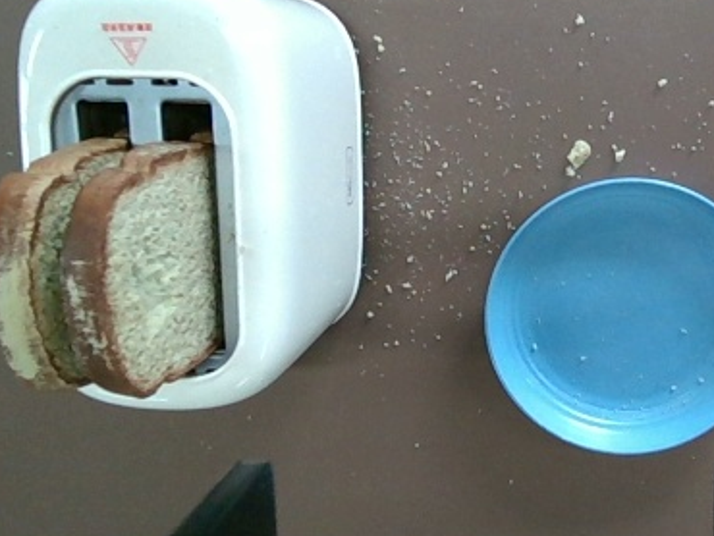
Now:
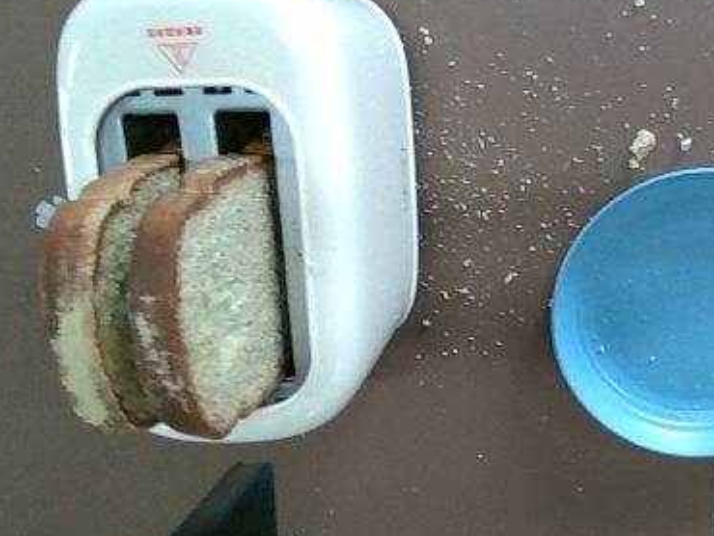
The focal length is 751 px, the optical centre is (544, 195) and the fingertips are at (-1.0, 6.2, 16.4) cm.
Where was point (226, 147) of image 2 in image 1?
[172, 135]
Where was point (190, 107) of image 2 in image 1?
[138, 96]
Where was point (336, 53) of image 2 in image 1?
[277, 52]
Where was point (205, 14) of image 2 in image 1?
[155, 12]
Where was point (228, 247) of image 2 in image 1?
[162, 224]
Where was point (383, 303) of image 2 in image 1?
[320, 290]
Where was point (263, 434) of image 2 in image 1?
[191, 402]
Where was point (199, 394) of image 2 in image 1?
[123, 353]
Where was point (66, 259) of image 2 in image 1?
[7, 224]
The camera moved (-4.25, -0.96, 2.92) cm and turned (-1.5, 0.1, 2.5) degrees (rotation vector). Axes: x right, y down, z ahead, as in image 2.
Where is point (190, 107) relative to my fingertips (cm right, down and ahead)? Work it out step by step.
Match in image 1: (138, 96)
Lens distortion: small
With the camera's turn undone = (138, 96) rotated by (1.5, -0.1, -2.5) degrees = (130, 94)
Shift in x = 130 - 190 = -60 px
Pixels from centre = 130 - 544 = -414 px
Depth = (focal length * move right - pixels from centre * move ahead) / shift = (751 * (-4.25) - (-414) * 2.92) / (-60) = (-3191.75 - (-1208.88)) / (-60) = -1982.87 / (-60) = 33.0 cm
Right of the camera = (x - centre x) * depth / focal length = (190 - 544) * 33.0 / 751 = -15.6 cm
Down from the camera = (y - centre y) * depth / focal length = (107 - 195) * 33.0 / 751 = -3.9 cm
Offset = (right, down, depth) - fingertips = (-15.6, -3.9, 33.0) - (-1.0, 6.2, 16.4) = (-14.6, -10.1, 16.6) cm
Would closing now pinch that exact spot? no
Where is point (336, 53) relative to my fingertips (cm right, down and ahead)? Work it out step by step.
Match in image 1: (277, 52)
Lens distortion: small
With the camera's turn undone = (277, 52) rotated by (1.5, -0.1, -2.5) degrees = (268, 43)
Shift in x = 268 - 336 = -68 px
Pixels from centre = 268 - 544 = -276 px
Depth = (focal length * move right - pixels from centre * move ahead) / shift = (751 * (-4.25) - (-276) * 2.92) / (-68) = (-3191.75 - (-805.92)) / (-68) = -2385.83 / (-68) = 35.1 cm
Right of the camera = (x - centre x) * depth / focal length = (336 - 544) * 35.1 / 751 = -9.7 cm
Down from the camera = (y - centre y) * depth / focal length = (53 - 195) * 35.1 / 751 = -6.6 cm
Offset = (right, down, depth) - fingertips = (-9.7, -6.6, 35.1) - (-1.0, 6.2, 16.4) = (-8.7, -12.8, 18.7) cm
Would closing now pinch that exact spot? no
